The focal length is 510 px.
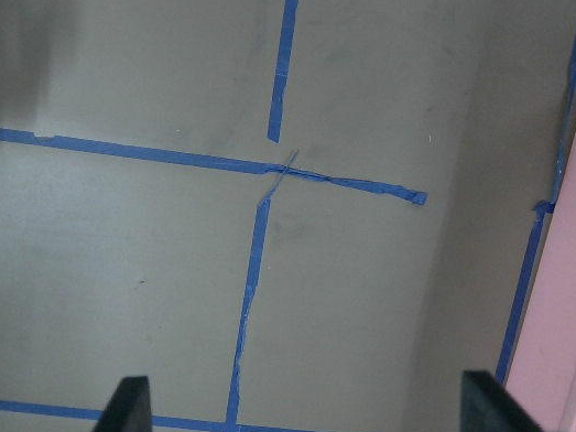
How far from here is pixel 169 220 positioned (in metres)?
0.42

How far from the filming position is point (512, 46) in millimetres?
415

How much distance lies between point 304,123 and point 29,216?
9.33 inches

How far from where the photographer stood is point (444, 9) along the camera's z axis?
404mm

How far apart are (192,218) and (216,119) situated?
8.4 cm

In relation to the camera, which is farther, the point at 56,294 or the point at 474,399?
the point at 56,294

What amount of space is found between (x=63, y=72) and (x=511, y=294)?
419mm

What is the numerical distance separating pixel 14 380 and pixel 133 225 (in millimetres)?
175

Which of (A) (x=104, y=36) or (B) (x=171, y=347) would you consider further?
(B) (x=171, y=347)

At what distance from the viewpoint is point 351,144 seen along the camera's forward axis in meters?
0.42

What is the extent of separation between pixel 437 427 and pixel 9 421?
385mm

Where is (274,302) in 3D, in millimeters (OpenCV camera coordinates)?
(-12, 74, 442)

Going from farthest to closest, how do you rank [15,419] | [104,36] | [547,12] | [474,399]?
1. [15,419]
2. [547,12]
3. [104,36]
4. [474,399]

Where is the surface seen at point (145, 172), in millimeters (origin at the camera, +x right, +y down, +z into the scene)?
(-115, -35, 409)

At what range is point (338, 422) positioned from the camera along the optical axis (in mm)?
472

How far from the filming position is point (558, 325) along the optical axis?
41.4 centimetres

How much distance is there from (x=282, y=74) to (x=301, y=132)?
49 millimetres

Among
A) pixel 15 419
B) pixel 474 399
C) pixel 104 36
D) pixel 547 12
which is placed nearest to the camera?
pixel 474 399

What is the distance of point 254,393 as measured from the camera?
45.9 centimetres

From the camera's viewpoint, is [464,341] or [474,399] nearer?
[474,399]

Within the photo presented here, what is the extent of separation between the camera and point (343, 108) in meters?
0.41

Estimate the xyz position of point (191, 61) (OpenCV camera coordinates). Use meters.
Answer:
(-0.076, -0.121, 0.394)

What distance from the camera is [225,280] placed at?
435 mm
